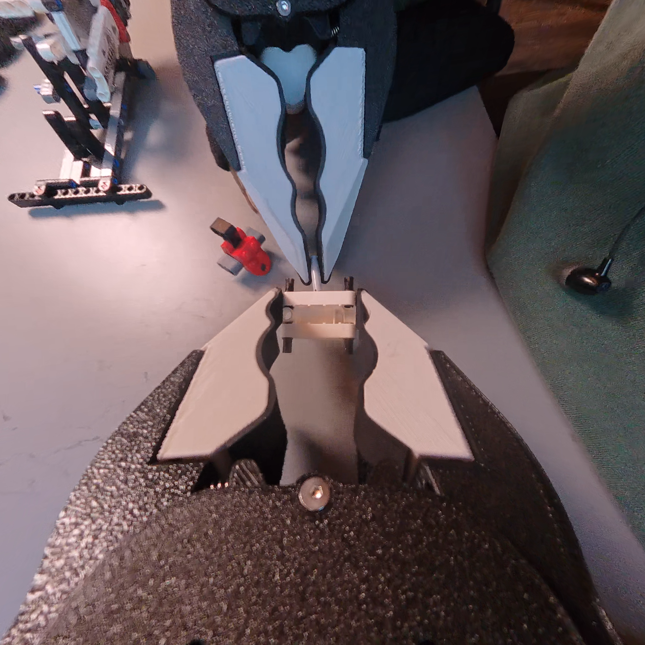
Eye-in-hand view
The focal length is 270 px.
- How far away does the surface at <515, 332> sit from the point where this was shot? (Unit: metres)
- roughly 0.163 m
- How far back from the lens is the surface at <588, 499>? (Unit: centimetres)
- roughly 13.2 cm
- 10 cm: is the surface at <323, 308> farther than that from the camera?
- yes
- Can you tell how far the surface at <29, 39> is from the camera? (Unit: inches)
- roughly 7.0 in
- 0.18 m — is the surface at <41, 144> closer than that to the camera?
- no
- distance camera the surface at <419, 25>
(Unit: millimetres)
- roughly 239 mm
